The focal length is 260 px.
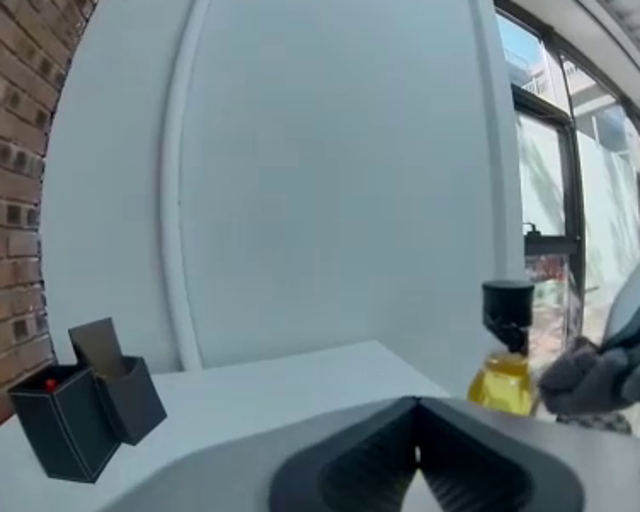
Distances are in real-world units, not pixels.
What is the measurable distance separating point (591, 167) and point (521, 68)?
834 mm

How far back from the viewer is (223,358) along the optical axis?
0.572 meters

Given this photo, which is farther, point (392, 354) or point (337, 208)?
point (337, 208)

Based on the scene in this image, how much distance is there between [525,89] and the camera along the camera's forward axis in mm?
890

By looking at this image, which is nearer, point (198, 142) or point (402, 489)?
point (402, 489)

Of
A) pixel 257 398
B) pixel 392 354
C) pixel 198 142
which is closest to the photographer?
pixel 257 398

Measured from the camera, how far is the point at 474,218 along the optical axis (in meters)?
0.636

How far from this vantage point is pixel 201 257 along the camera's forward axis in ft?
1.863

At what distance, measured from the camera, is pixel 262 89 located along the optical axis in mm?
577

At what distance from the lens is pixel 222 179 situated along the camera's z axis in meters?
0.572

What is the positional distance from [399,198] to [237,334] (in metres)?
0.497

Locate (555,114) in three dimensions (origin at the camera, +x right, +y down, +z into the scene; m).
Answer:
(1.205, -0.829, 0.912)

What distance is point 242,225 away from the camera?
57.7 cm

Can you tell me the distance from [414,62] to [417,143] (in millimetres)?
266

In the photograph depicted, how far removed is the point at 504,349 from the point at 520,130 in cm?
141.8

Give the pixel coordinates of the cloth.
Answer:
(572, 378)

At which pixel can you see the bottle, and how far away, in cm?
(506, 356), 11.3 cm

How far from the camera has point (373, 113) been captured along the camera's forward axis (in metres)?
0.604

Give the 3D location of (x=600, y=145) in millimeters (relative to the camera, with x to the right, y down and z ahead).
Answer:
(1915, -885, 1053)
